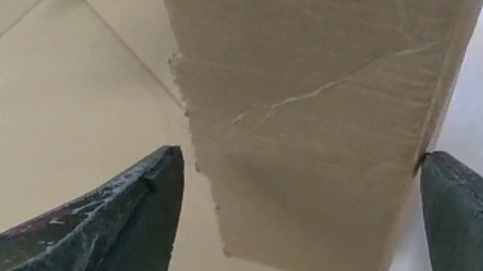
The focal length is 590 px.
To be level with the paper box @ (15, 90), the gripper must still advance 153mm.
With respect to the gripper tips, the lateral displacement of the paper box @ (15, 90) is 177mm to the left.
